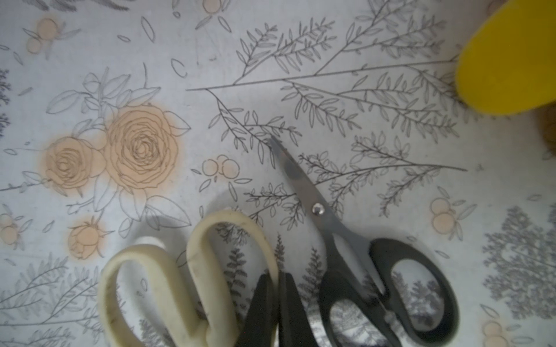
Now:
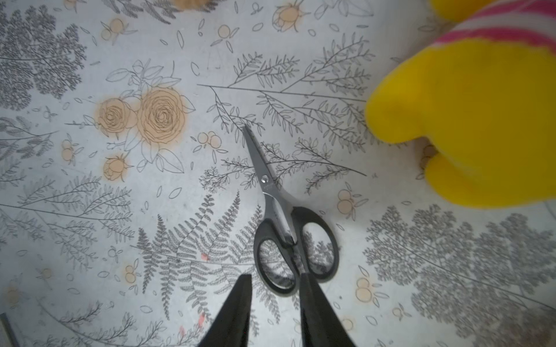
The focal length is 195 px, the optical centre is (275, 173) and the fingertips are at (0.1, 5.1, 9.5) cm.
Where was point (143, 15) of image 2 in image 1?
[84, 5]
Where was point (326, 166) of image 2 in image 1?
[405, 170]
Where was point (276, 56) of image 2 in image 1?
[298, 24]
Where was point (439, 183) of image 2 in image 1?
out of view
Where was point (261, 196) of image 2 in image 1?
[315, 234]
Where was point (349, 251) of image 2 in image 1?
[463, 286]
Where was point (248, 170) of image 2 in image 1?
[287, 200]
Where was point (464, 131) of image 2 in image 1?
out of view
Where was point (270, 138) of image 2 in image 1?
[311, 146]
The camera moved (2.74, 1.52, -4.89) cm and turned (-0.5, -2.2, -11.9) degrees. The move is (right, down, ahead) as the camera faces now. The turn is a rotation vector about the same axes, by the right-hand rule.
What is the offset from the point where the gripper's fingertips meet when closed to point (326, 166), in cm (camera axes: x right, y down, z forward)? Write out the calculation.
Match in image 1: (405, 170)
Lens distortion: small
Corrected for the turn = (405, 170) rotated by (0.5, 2.2, 11.9) degrees = (414, 197)
Shift in x = 414 − 326 = 88 px
Pixels from centre = 414 − 275 = 139 px
Depth = (focal length × move right − pixels from centre × move ahead) ÷ shift = (195 × 2.74 − 139 × (-4.89)) ÷ 88 = (534.3 − (-679.71)) ÷ 88 = 1214.01 ÷ 88 = 13.8 cm
Right of the camera = (x − centre x) × depth ÷ focal length = (326 − 275) × 13.8 ÷ 195 = 3.6 cm
Down from the camera = (y − centre y) × depth ÷ focal length = (166 − 173) × 13.8 ÷ 195 = -0.5 cm
Offset = (right, down, depth) − fingertips = (3.6, -0.5, 13.8) − (0.1, 5.1, 9.5) = (3.5, -5.6, 4.3) cm
Between the fingers? no
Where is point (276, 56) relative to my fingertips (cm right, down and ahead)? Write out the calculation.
Match in image 1: (298, 24)
Lens distortion: small
Corrected for the turn = (298, 24) rotated by (0.5, 2.2, 11.9) degrees = (337, 29)
Shift in x = 337 − 276 = 61 px
Pixels from centre = 337 − 275 = 62 px
Depth = (focal length × move right − pixels from centre × move ahead) ÷ shift = (195 × 2.74 − 62 × (-4.89)) ÷ 61 = (534.3 − (-303.18)) ÷ 61 = 837.48 ÷ 61 = 13.7 cm
Right of the camera ≈ 0.1 cm
Down from the camera ≈ -7.6 cm
Offset = (right, down, depth) − fingertips = (0.1, -7.6, 13.7) − (0.1, 5.1, 9.5) = (0.0, -12.7, 4.2) cm
Between the fingers? no
